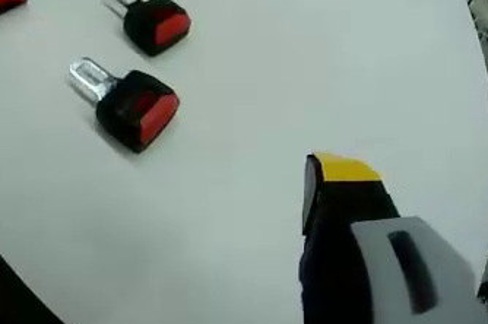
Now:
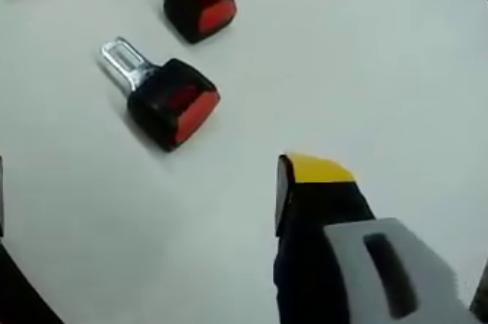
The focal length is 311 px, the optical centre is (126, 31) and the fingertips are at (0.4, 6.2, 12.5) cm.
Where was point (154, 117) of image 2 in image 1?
[120, 122]
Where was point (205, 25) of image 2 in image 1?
[161, 38]
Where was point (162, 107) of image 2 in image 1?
[126, 112]
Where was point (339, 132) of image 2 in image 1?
[306, 123]
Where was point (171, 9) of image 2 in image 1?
[130, 28]
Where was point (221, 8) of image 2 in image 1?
[175, 21]
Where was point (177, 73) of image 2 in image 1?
[138, 82]
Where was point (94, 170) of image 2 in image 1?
[69, 174]
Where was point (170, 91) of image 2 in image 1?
[132, 98]
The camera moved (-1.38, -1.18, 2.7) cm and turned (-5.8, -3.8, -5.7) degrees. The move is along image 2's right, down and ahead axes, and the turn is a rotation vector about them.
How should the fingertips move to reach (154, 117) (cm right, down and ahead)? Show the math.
Match in image 1: (120, 122)
Lens distortion: small
With the camera's turn undone = (120, 122) rotated by (5.8, 3.8, 5.7) degrees = (133, 89)
Disparity in y = 89 - 117 = -28 px
Pixels from centre = 89 - 31 = 58 px
Depth = (focal length * move down - pixels from centre * move ahead) / disparity = (311 * (-1.18) - 58 * 2.7) / (-28) = (-366.98 - 156.6) / (-28) = -523.58 / (-28) = 18.7 cm
Right of the camera: about 1.7 cm
Down from the camera: about 5.4 cm
Offset = (right, down, depth) - fingertips = (1.7, 5.4, 18.7) - (0.4, 6.2, 12.5) = (1.3, -0.8, 6.2) cm
If I closed now, would that point be between the fingertips? no
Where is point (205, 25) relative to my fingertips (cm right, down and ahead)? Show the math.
Match in image 1: (161, 38)
Lens distortion: too large to triangulate
Depth by eye: about 25.0 cm
Right of the camera: about 6.5 cm
Down from the camera: about -0.5 cm
Offset = (right, down, depth) - fingertips = (6.5, -0.5, 25.0) - (0.4, 6.2, 12.5) = (6.1, -6.7, 12.5) cm
If I closed now, would that point be between the fingertips? no
